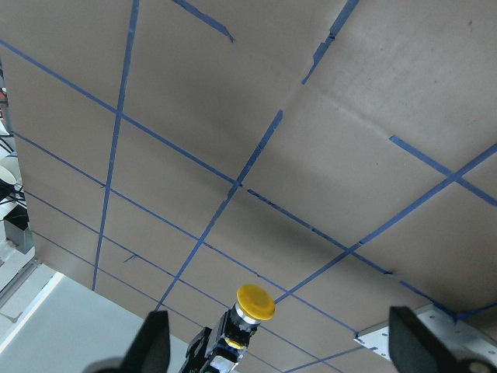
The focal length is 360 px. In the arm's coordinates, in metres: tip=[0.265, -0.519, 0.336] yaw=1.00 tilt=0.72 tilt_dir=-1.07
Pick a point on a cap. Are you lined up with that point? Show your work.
Cap: at (255, 301)
Going straight down, the gripper lands at: (377, 42)
Error right in the image ≈ -0.068 m
Error up in the image ≈ -0.244 m
Image right, in the arm's axes = (cos(yaw), sin(yaw)) = (cos(1.00), sin(1.00)) = (0.540, 0.841)
Image up, in the arm's axes = (-sin(yaw), cos(yaw)) = (-0.841, 0.540)
Move = error right · image right + error up · image up = -0.068 · (0.540, 0.841) + (-0.244) · (-0.841, 0.540) = (0.168, -0.189) m
New position = tip + move = (0.265, -0.519) + (0.168, -0.189) = (0.433, -0.708) m
Distance to move = √(0.168² + (-0.189)²) = 0.253 m
Lined up (within 0.02 m)? 0.253 ≥ 0.02, so no
